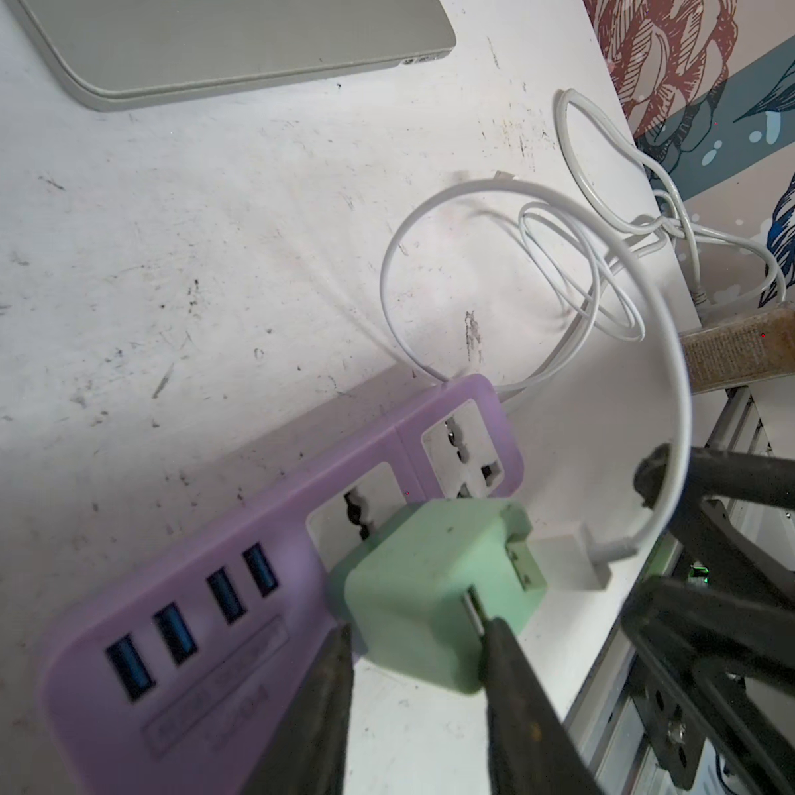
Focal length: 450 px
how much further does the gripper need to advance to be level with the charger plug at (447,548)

0.7 inches.

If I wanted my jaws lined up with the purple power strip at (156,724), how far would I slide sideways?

2.1 inches left.

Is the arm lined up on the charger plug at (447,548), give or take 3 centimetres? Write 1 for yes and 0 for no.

1

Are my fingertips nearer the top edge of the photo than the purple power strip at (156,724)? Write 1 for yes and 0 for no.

1.

